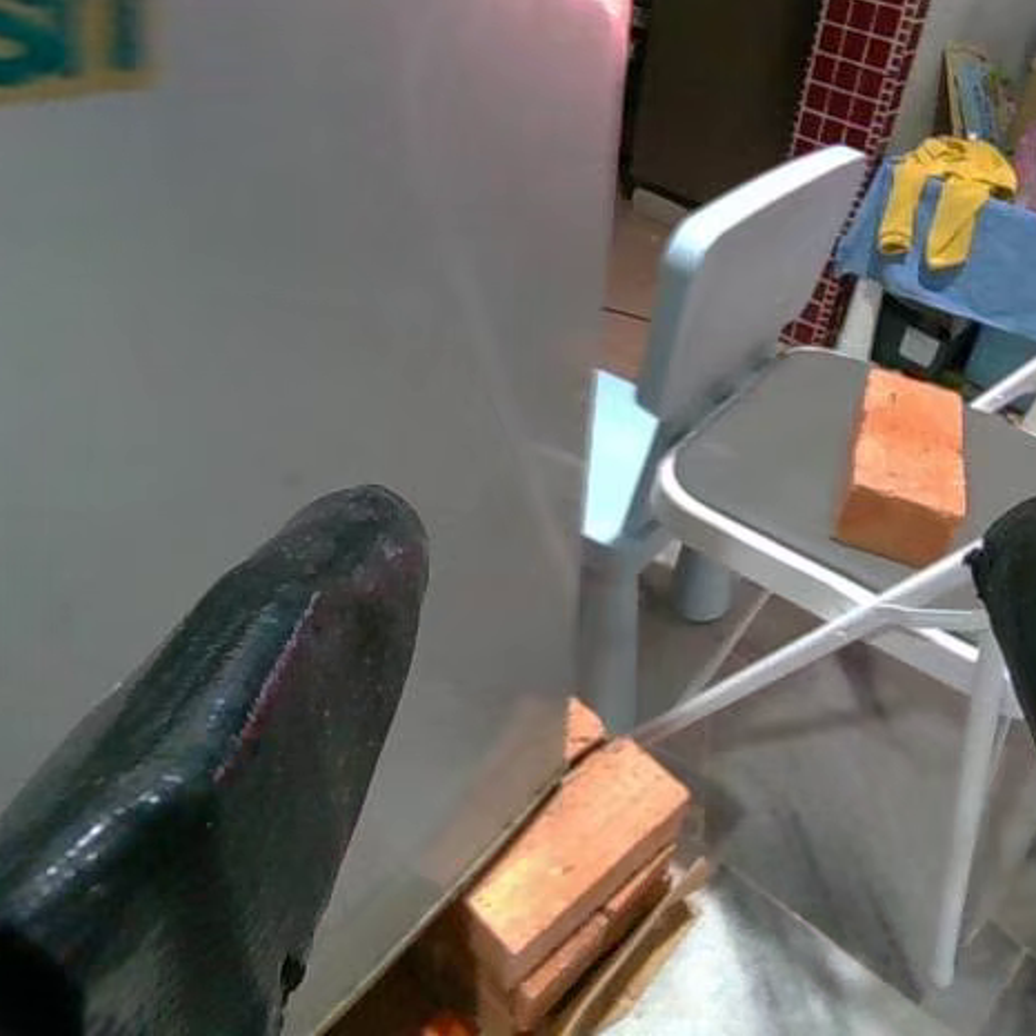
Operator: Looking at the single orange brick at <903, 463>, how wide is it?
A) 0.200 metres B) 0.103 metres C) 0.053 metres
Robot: B
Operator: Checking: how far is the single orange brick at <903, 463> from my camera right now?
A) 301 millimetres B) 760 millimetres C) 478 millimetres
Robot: B
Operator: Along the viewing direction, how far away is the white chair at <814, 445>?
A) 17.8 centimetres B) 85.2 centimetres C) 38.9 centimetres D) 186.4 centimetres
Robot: B
